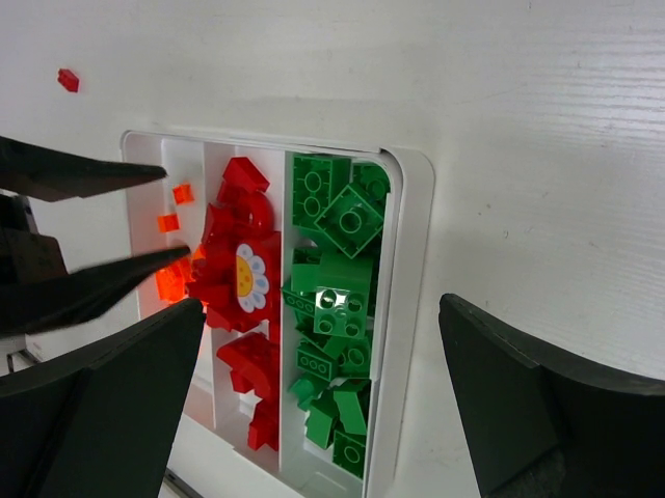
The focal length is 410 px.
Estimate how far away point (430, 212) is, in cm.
25.9
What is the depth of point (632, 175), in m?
0.20
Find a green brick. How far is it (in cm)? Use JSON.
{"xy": [351, 220], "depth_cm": 24.4}
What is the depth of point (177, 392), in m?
0.12
